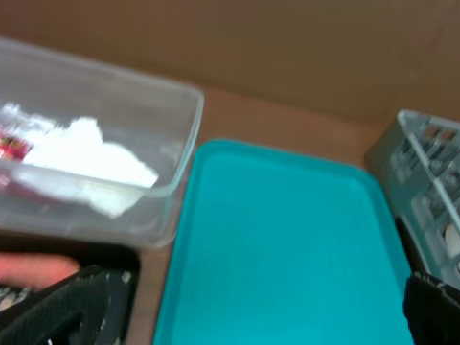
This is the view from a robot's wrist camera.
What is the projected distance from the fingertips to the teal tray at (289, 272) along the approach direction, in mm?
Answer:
210 mm
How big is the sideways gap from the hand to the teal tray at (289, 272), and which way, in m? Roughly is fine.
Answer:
0.04 m right
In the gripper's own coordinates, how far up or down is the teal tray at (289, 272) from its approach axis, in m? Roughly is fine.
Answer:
0.20 m down
